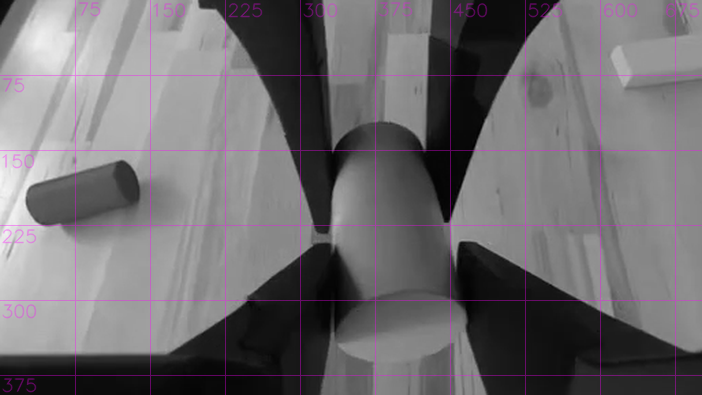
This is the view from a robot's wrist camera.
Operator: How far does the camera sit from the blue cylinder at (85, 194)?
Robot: The blue cylinder at (85, 194) sits about 29 centimeters away.
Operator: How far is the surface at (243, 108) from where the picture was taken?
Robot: I'd say 34 centimeters.
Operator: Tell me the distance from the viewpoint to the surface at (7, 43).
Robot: Looks like 40 centimeters.
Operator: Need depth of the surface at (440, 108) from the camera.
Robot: Maybe 12 centimeters.
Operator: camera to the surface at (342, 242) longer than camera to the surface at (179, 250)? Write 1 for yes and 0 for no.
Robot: 0
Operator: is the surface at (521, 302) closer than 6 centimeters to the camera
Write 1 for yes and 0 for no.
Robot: 0
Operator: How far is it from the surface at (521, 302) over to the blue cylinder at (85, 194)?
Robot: Around 30 centimeters.
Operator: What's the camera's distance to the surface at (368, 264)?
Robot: Somewhere near 9 centimeters.
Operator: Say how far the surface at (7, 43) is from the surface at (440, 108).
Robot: Looks like 46 centimeters.
